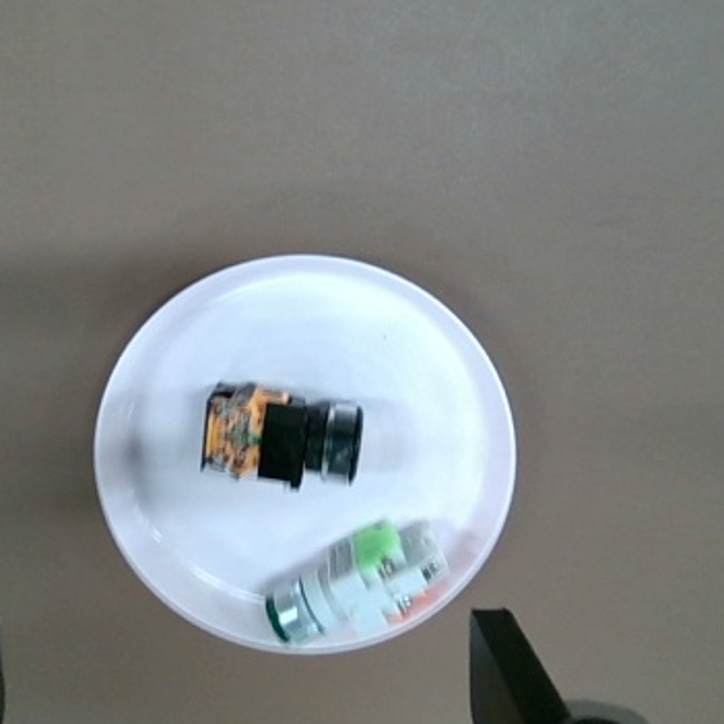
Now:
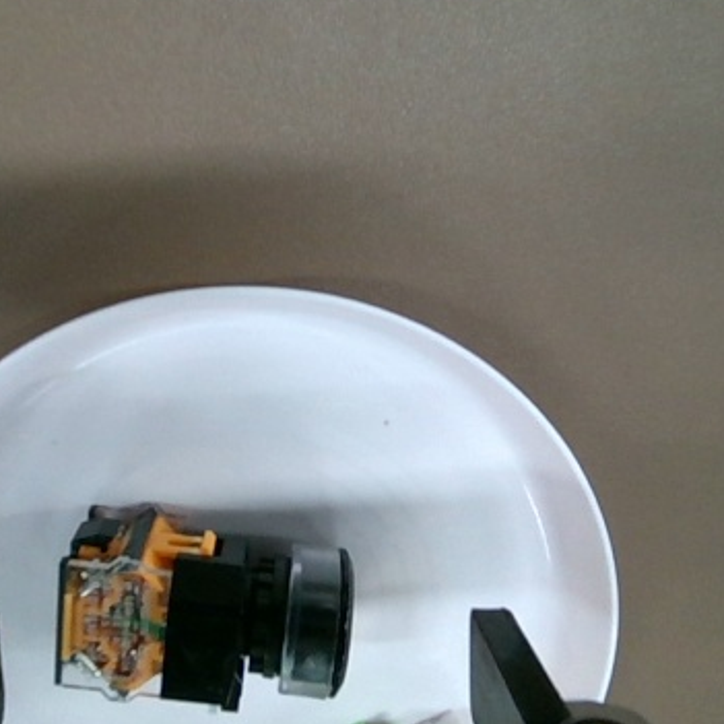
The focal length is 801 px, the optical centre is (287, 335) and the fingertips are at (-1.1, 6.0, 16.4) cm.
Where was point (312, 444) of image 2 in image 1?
[343, 349]
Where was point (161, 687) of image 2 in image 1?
[258, 472]
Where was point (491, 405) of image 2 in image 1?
[444, 328]
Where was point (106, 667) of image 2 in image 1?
[228, 460]
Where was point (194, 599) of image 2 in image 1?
[277, 422]
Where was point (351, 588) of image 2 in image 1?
[361, 425]
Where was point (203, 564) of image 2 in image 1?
[281, 406]
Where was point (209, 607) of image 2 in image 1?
[284, 426]
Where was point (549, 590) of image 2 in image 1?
[478, 443]
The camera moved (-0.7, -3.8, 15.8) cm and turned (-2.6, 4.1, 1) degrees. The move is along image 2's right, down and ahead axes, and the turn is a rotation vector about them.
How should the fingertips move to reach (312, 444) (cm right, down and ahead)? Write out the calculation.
Match in image 1: (343, 349)
Lens distortion: small
Corrected for the turn = (343, 349) rotated by (2.6, -4.1, -1) degrees = (286, 312)
Parallax in y = 312 - 444 = -132 px
Pixels from centre = 312 - 335 = -23 px
Depth = (focal length * move down - pixels from centre * move ahead) / parallax = (801 * (-3.8) - (-23) * 15.8) / (-132) = (-3043.8 - (-363.4)) / (-132) = -2680.4 / (-132) = 20.3 cm
Right of the camera = (x - centre x) * depth / focal length = (312 - 287) * 20.3 / 801 = 0.6 cm
Down from the camera = (y - centre y) * depth / focal length = (444 - 335) * 20.3 / 801 = 2.8 cm
Offset = (right, down, depth) - fingertips = (0.6, 2.8, 20.3) - (-1.1, 6.0, 16.4) = (1.7, -3.2, 3.9) cm
Would closing now pinch that exact spot? no
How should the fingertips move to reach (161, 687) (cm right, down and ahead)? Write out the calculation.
Match in image 1: (258, 472)
Lens distortion: small
Corrected for the turn = (258, 472) rotated by (2.6, -4.1, -1) degrees = (203, 436)
Parallax in y = 436 - 687 = -251 px
Pixels from centre = 436 - 335 = 101 px
Depth = (focal length * move down - pixels from centre * move ahead) / parallax = (801 * (-3.8) - 101 * 15.8) / (-251) = (-3043.8 - 1595.8) / (-251) = -4639.6 / (-251) = 18.5 cm
Right of the camera = (x - centre x) * depth / focal length = (161 - 287) * 18.5 / 801 = -2.9 cm
Down from the camera = (y - centre y) * depth / focal length = (687 - 335) * 18.5 / 801 = 8.1 cm
Offset = (right, down, depth) - fingertips = (-2.9, 8.1, 18.5) - (-1.1, 6.0, 16.4) = (-1.8, 2.1, 2.1) cm
Would closing now pinch that exact spot? no
